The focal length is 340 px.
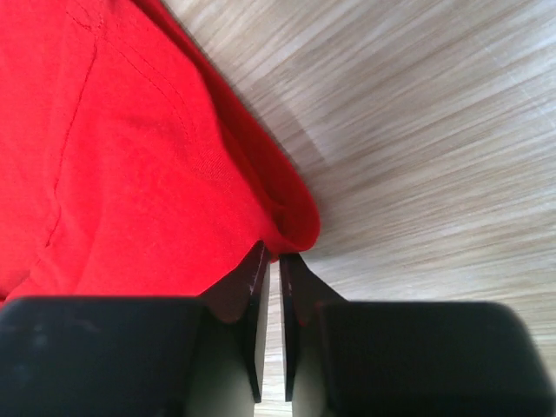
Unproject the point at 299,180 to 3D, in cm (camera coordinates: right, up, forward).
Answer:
(0.8, 1.1, 12.9)

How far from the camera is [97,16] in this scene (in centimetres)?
13.1

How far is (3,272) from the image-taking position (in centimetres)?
30.0

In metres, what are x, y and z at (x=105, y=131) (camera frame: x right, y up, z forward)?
(-0.082, 0.036, 0.159)

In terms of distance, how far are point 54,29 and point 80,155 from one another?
0.060 meters

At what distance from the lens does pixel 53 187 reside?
205mm

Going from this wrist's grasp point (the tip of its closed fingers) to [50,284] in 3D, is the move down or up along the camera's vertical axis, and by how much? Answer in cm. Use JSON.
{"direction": "down", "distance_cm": 4.4}

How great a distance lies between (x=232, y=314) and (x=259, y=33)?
0.090 meters

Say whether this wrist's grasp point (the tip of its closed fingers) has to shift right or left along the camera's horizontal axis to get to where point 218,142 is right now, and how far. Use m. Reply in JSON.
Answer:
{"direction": "left", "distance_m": 0.021}

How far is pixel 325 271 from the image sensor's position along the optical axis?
0.149m

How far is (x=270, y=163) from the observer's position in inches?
5.13

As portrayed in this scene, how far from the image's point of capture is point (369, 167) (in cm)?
11.7

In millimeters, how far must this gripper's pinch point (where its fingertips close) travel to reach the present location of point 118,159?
88

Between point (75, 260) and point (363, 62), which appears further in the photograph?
point (75, 260)

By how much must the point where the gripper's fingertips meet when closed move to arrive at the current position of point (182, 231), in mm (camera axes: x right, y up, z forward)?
(-46, 6, 22)

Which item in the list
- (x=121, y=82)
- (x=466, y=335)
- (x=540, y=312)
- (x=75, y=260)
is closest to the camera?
(x=466, y=335)

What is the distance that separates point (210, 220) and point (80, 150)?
8.2cm

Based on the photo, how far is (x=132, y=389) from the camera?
30 millimetres

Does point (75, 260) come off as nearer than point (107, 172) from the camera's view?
No

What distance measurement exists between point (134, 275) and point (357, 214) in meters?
0.152

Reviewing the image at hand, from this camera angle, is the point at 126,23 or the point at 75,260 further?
the point at 75,260

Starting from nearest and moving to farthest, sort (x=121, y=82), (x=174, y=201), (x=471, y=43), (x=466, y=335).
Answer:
(x=466, y=335)
(x=471, y=43)
(x=121, y=82)
(x=174, y=201)

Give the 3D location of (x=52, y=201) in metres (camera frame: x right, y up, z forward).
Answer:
(-0.145, 0.004, 0.215)

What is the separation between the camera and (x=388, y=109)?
106 millimetres

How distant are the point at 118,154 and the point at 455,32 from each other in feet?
0.479

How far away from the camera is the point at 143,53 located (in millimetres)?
131
